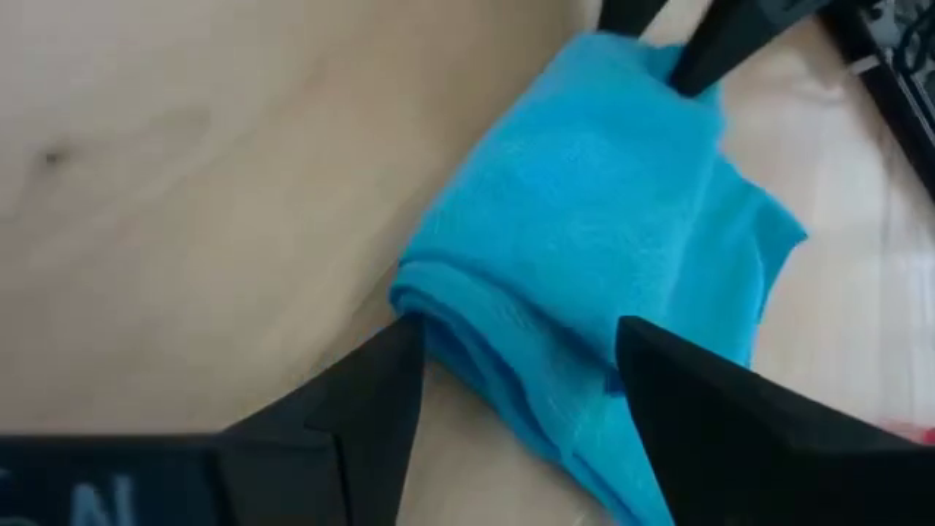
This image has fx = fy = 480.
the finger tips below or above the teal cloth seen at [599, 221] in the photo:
Below.
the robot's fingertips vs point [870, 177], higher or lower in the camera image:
Lower.
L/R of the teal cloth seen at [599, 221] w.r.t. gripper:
Right.
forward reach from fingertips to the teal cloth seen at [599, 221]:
3.0 cm.
